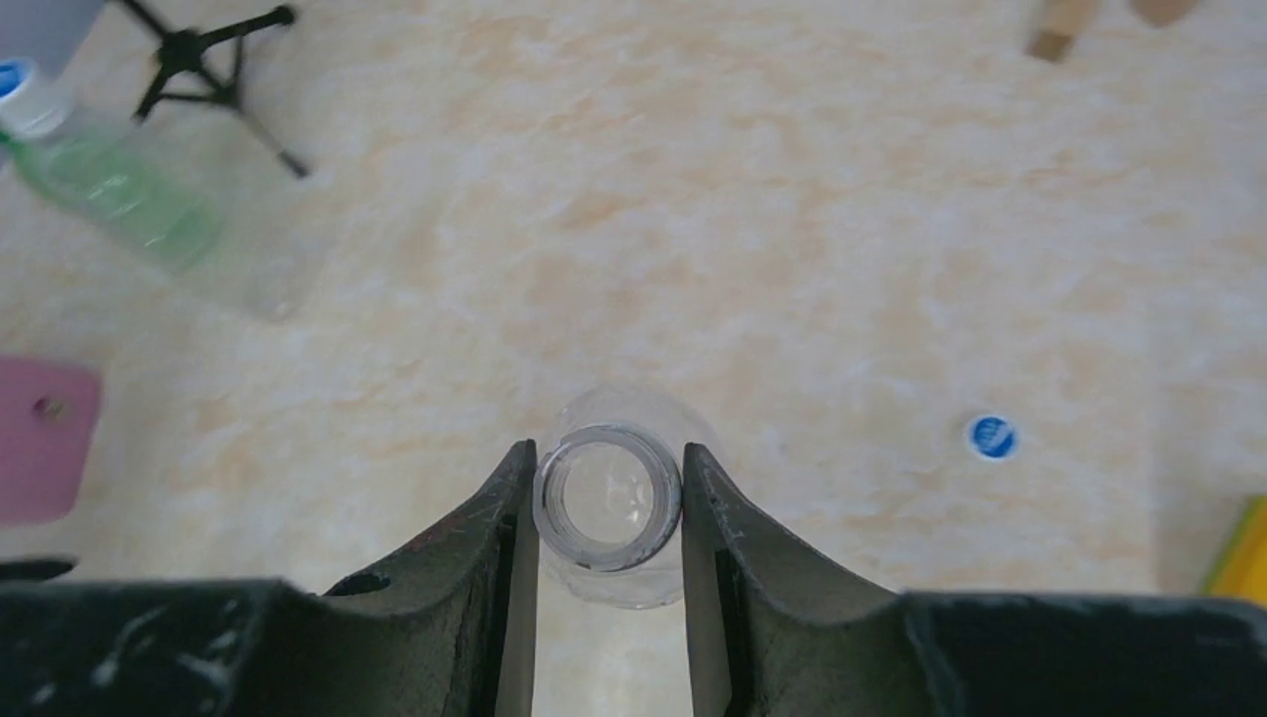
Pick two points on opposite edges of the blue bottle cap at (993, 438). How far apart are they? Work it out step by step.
Actual size: about 2.9 cm
Opposite edges: (967, 438), (1018, 438)
Size in the image = 1018 - 967 = 51 px
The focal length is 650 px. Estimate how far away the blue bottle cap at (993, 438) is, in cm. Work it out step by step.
Depth = focal length * actual size / size in the image = 650 * 2.9 / 51 = 37.0 cm
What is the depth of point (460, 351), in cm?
45.5
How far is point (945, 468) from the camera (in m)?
0.38
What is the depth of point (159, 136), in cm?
57.2
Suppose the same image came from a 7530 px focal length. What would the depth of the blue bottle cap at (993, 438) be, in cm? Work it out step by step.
Depth = focal length * actual size / size in the image = 7530 * 2.9 / 51 = 428.2 cm
